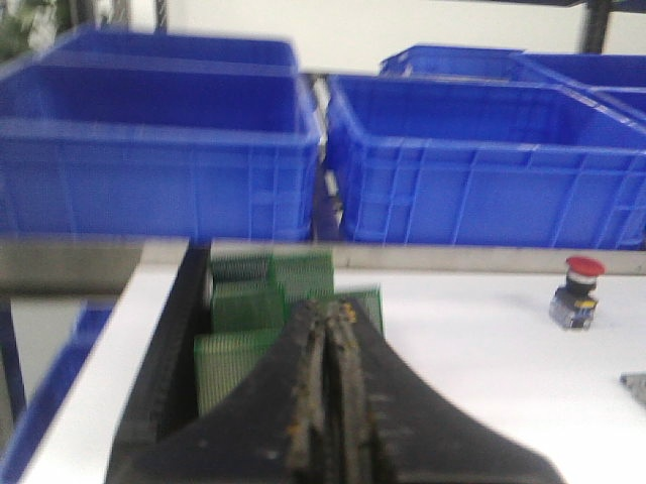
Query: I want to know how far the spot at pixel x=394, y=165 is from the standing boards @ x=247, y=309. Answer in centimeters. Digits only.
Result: 27.3
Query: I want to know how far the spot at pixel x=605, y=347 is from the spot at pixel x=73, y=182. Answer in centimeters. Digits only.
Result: 59.9
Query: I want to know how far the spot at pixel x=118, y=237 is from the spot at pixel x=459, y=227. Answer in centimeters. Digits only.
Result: 42.7
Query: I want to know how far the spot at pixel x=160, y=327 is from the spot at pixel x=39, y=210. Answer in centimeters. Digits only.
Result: 32.2
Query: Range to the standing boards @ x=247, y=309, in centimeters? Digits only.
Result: 39.9
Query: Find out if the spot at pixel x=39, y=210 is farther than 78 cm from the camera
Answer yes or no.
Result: No.
